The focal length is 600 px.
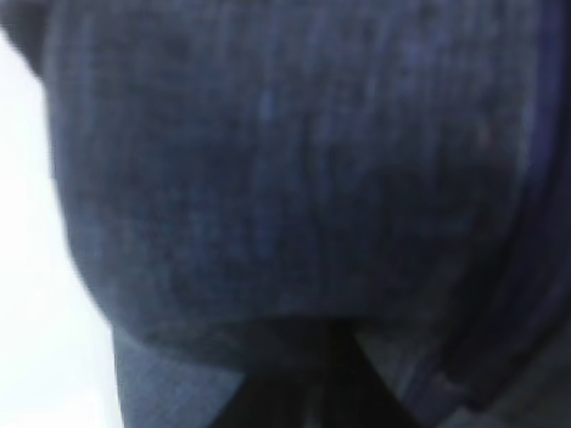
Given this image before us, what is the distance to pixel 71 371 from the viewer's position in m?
0.227

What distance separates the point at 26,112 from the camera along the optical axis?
271 mm

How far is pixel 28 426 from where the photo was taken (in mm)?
217

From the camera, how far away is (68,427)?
0.714ft

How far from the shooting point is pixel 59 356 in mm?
228

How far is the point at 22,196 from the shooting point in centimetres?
25.5

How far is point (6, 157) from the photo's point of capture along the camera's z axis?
261 mm

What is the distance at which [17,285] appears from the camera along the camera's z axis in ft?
0.783

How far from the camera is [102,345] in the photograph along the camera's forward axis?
0.231 m

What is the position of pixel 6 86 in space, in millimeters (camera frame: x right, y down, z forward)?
(-125, -57, 275)

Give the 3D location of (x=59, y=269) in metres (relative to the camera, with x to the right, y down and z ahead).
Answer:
(-0.090, 0.022, 0.243)

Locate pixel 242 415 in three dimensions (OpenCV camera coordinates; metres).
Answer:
(-0.006, 0.029, 0.087)

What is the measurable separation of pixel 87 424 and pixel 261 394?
15.1cm

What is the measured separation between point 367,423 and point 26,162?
0.222 meters
